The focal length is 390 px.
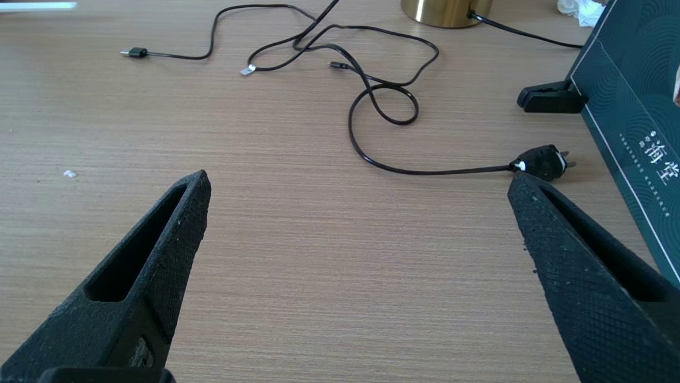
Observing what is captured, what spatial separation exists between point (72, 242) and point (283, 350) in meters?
0.192

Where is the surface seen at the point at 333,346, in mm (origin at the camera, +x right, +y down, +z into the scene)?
(-4, 102, 259)

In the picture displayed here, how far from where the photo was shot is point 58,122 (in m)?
0.390

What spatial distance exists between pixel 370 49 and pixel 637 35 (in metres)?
0.255

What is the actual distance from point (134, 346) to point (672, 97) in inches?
15.02

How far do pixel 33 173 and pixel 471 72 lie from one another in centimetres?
45.2

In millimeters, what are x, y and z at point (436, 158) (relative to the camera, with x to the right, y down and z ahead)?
(89, -30, 366)

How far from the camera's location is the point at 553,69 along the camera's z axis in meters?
0.451

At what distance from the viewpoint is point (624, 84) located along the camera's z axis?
0.348m

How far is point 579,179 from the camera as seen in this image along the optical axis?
1.165 ft

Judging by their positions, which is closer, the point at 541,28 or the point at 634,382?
the point at 634,382

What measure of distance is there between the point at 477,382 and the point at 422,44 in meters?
0.378

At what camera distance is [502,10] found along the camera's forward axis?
52.5cm

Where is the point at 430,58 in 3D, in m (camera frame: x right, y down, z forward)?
(0.105, -0.154, 0.462)

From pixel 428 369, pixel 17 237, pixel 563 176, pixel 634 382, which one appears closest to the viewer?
pixel 634 382

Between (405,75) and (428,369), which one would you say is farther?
(405,75)

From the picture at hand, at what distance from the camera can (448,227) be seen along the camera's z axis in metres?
0.320

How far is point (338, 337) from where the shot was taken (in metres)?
0.263

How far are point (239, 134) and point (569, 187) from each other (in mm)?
305

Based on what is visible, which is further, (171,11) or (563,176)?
(171,11)

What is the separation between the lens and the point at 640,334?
71 millimetres

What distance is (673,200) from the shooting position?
29.6 centimetres

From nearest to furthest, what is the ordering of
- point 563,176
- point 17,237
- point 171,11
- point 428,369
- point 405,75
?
point 428,369 < point 17,237 < point 563,176 < point 405,75 < point 171,11
